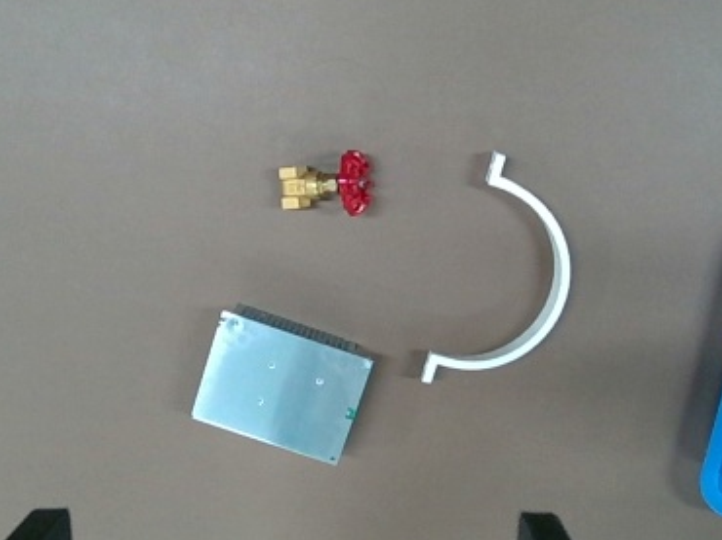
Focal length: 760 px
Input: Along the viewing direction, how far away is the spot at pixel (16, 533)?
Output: about 13.6 centimeters
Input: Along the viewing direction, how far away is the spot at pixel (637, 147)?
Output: about 62.1 centimeters
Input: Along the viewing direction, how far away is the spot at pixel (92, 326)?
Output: about 66.2 centimeters
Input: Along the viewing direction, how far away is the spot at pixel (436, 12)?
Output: about 60.7 centimeters
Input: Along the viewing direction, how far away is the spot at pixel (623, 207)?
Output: about 63.0 centimeters
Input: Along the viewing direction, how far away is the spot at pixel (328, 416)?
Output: about 63.0 centimeters
